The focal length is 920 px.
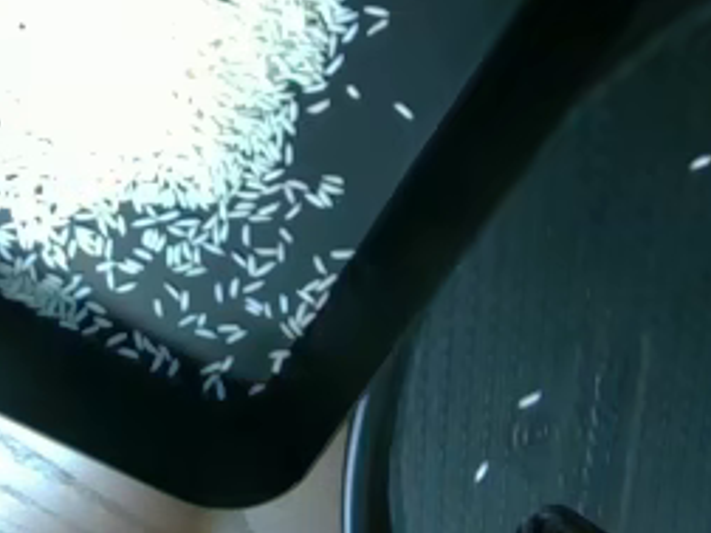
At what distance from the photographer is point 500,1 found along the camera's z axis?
0.239 m

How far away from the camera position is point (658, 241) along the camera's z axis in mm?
269

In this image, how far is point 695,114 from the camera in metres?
0.255

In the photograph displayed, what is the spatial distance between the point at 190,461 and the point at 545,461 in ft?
0.364

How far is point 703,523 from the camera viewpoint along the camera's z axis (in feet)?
1.021

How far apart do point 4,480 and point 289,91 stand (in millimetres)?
156

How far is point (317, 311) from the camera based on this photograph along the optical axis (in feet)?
0.878

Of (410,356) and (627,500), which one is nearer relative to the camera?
(410,356)

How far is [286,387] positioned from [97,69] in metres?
0.107

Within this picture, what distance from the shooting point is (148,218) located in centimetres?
25.0

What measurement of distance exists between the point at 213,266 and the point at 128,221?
0.027 meters

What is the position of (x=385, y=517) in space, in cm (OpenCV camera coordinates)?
(0.8, 7.8, 29.2)

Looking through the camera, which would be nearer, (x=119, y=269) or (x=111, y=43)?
(x=111, y=43)

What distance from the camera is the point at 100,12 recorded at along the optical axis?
0.743 ft

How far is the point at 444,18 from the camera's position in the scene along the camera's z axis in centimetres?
23.8

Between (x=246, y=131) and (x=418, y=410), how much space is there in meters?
0.100

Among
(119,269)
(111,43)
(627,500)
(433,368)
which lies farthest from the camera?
(627,500)

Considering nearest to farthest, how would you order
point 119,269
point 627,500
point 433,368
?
point 119,269 → point 433,368 → point 627,500

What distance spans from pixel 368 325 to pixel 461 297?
0.031 m

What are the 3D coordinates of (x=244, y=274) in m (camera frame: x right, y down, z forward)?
(-0.032, 0.002, 0.261)

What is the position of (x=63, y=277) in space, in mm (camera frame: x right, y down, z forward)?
(-84, 3, 255)

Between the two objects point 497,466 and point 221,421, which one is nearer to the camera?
point 221,421

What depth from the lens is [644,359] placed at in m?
0.284
